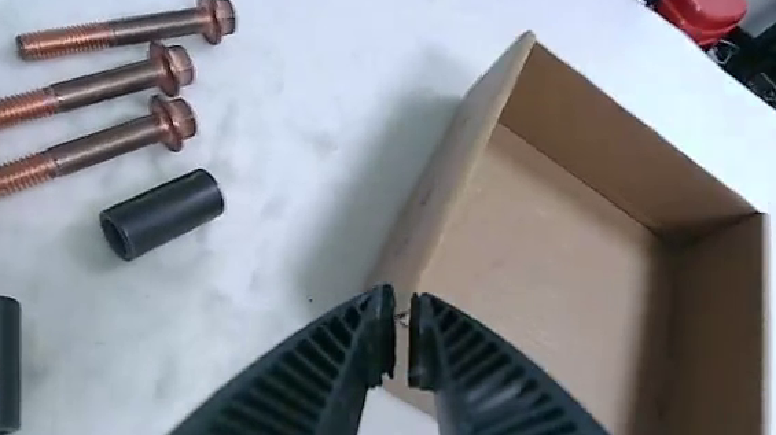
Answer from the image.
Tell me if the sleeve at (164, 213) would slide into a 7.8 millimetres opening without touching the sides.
No.
